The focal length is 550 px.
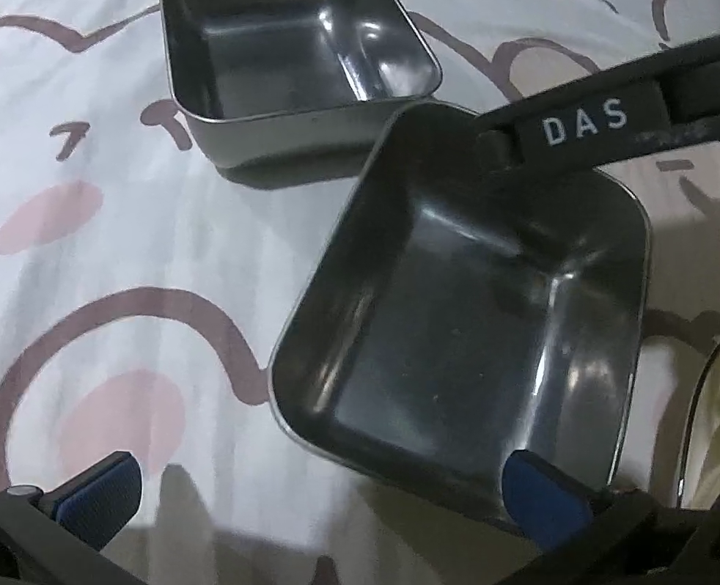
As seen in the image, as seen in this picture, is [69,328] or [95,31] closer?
[69,328]

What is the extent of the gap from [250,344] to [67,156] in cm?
12.9

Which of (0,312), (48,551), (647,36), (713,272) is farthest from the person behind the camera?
(647,36)

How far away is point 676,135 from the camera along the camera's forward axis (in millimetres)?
110

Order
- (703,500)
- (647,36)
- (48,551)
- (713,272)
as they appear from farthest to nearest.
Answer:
(647,36) → (713,272) → (703,500) → (48,551)

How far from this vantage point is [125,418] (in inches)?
6.97

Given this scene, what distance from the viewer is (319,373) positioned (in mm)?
186

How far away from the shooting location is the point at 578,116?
4.90 inches

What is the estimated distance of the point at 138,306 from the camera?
19.6cm

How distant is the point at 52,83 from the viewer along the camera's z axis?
24.4 cm

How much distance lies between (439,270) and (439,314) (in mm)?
20

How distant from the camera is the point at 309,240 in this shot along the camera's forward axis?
22.0 centimetres

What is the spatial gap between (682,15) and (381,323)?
41.8 cm

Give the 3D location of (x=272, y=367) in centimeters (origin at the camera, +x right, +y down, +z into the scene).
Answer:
(-2.3, 2.0, 14.4)

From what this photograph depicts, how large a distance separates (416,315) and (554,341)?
0.188 feet

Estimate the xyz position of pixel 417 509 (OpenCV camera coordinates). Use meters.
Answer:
(0.021, 0.074, 0.177)

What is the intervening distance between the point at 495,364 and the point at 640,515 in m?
0.124

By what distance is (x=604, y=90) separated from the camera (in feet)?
0.389

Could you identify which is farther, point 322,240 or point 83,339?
point 322,240

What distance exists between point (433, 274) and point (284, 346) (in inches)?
3.47

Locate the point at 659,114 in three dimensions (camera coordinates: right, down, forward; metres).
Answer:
(0.071, -0.043, 0.111)

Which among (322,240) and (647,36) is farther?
(647,36)

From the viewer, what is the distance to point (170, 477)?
0.170 m
